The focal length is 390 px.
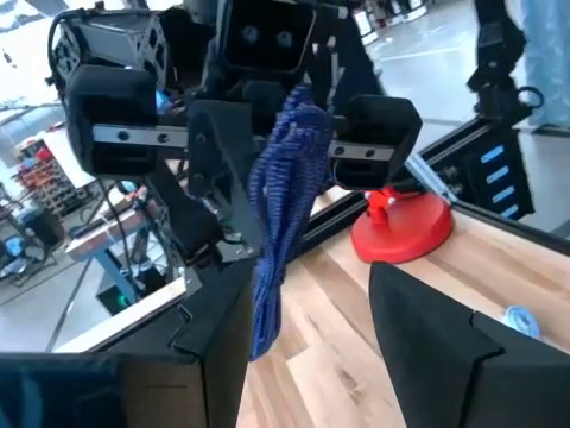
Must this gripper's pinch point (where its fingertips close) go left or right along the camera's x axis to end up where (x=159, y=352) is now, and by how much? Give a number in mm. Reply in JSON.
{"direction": "left", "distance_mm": 28}

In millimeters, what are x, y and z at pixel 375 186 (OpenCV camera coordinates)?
(61, -19, 259)

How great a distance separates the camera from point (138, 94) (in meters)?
0.194

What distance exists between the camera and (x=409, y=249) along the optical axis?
518mm

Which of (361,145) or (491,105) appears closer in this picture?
(361,145)

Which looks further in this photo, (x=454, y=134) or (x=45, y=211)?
(x=45, y=211)

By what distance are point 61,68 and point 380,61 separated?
529.2cm

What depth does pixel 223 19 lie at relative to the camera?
0.626 ft

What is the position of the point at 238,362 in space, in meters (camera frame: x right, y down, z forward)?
(-0.010, 0.031, 0.081)

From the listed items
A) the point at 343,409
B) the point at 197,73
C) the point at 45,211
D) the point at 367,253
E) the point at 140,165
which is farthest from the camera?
the point at 45,211

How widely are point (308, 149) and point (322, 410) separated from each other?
0.333 meters

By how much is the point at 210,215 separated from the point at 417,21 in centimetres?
563.6

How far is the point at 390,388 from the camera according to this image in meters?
0.369

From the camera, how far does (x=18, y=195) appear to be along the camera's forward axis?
4.912m

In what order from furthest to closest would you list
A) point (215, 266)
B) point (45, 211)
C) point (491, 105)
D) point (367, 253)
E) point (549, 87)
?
point (45, 211) → point (549, 87) → point (491, 105) → point (215, 266) → point (367, 253)

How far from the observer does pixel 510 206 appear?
740 mm

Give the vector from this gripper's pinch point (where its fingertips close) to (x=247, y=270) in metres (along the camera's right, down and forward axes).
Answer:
(-0.019, -0.006, -0.012)

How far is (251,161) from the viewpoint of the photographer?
18.8 cm

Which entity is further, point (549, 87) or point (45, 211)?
point (45, 211)

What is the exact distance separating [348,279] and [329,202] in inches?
9.01

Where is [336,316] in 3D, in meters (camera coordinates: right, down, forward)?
(0.066, 0.132, 0.492)

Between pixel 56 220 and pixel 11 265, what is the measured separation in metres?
0.799

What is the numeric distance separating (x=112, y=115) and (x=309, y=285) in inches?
16.96

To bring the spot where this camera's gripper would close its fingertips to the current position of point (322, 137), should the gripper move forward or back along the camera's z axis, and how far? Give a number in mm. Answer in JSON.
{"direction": "forward", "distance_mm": 26}

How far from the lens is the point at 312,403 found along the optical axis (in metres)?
0.394

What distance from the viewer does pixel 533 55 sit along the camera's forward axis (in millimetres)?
2260

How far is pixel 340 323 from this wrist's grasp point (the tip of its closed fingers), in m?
0.390
